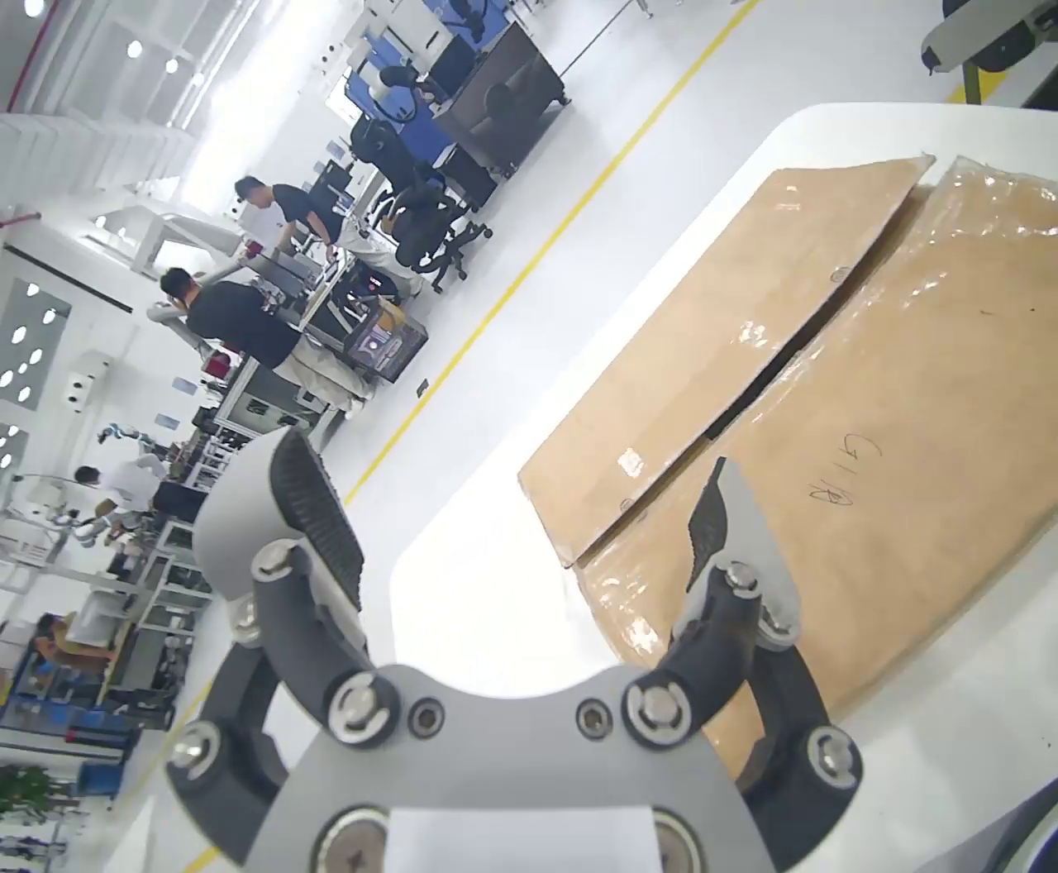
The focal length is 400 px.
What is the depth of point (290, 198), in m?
2.955
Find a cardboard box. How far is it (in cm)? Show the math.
Location: (795, 244)
Opposite edges: (550, 538), (865, 165)
Size in pixels = sqrt((865 - 550)**2 + (538 - 165)**2) = 488 px
Physical size ~ 32.1 cm
Depth = focal length * physical size / size in pixels = 400 * 32.1 / 488 = 26.3 cm
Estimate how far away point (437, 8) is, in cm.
266.9
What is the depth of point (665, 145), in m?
1.846
